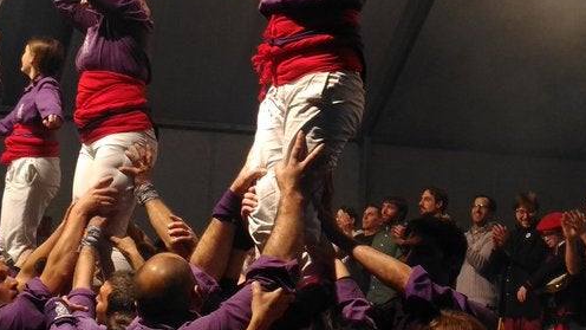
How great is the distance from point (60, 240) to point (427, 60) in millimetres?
9475

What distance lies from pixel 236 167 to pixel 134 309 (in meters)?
9.65

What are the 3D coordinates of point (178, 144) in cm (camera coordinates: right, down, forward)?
(-134, -24, 1299)

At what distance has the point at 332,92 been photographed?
129 inches

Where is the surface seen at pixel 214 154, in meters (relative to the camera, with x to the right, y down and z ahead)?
(-0.94, -0.13, 13.19)

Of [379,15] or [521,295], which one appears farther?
[379,15]

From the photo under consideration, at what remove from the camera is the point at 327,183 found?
337cm

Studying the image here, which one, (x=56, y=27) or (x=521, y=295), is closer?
(x=521, y=295)

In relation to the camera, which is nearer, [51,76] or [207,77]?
[51,76]

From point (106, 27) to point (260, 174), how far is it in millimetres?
1782

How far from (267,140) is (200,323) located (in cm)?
74

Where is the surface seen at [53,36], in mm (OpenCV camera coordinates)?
(-2554, -1384, 11894)

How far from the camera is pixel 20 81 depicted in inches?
487

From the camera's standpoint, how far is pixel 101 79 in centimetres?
489

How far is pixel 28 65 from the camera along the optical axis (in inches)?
232

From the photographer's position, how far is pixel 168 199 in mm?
12883

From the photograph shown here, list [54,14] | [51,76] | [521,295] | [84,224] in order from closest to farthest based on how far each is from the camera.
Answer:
1. [84,224]
2. [51,76]
3. [521,295]
4. [54,14]

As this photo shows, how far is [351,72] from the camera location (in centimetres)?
337

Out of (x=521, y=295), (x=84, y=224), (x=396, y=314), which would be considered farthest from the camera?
(x=521, y=295)

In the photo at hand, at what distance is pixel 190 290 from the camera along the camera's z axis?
320 cm

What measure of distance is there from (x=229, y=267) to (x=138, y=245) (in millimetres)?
1766

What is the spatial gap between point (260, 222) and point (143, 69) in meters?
1.82

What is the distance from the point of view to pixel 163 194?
1291 centimetres
